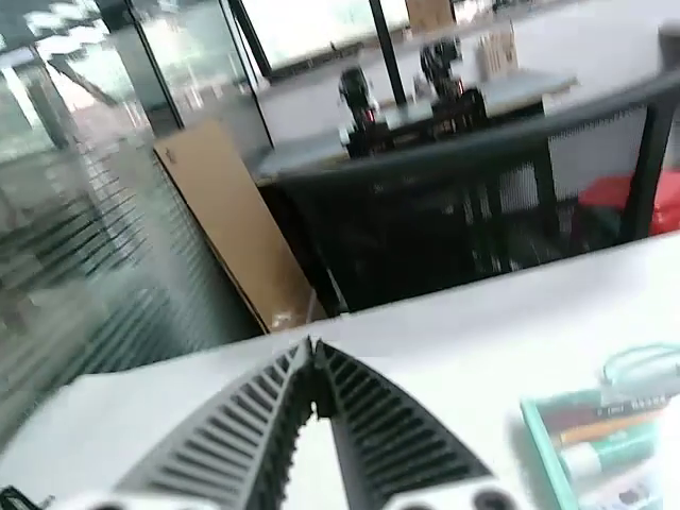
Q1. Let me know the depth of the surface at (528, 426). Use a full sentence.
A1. The image puts the surface at (528, 426) at a depth of 382 mm.

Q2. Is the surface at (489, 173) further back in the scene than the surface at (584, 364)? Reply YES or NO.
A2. YES.

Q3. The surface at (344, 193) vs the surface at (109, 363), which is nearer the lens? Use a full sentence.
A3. In this photo, of the surface at (344, 193) and the surface at (109, 363), the one closer to the camera is the surface at (344, 193).

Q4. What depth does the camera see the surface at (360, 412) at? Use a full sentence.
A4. The surface at (360, 412) has a depth from the camera of 102 mm.

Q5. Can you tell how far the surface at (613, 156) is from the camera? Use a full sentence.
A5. From the look of it, the surface at (613, 156) is 577 mm from the camera.

